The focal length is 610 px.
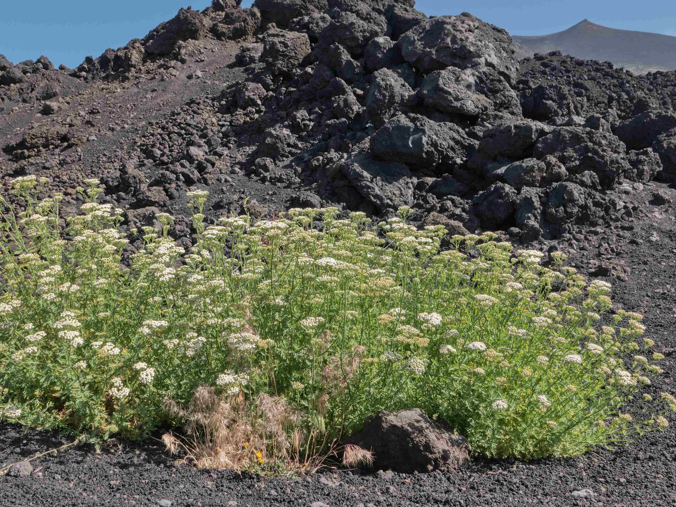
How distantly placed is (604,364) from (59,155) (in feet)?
46.8

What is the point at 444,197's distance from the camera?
12.2 m

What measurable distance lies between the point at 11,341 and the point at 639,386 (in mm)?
6828

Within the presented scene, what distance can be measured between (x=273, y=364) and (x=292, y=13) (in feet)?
63.6

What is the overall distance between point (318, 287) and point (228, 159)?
32.5 ft

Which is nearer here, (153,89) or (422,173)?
(422,173)

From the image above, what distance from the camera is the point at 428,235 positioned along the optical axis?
7.68 m

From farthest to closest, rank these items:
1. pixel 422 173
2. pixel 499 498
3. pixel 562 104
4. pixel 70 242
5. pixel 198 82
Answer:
pixel 198 82
pixel 562 104
pixel 422 173
pixel 70 242
pixel 499 498

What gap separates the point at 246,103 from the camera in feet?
55.0

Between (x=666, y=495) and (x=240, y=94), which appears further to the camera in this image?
(x=240, y=94)

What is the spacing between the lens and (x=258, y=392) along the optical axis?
5.45m

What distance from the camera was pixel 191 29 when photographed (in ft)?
69.7

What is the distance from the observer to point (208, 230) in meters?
5.99

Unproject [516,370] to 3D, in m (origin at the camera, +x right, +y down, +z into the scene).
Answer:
(1.54, 1.02, 5.34)

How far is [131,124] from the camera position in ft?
54.1

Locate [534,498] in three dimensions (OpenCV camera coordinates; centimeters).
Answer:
(148, 185, 466)

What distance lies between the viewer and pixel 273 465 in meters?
4.86

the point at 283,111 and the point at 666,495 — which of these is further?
the point at 283,111

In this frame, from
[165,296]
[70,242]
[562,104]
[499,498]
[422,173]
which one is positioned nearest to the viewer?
[499,498]

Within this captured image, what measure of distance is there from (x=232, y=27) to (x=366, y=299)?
1879 centimetres

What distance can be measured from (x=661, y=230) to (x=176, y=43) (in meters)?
16.6

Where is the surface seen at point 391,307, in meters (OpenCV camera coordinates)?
(0.55, 0.55, 6.29)

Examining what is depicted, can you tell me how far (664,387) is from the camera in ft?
23.7
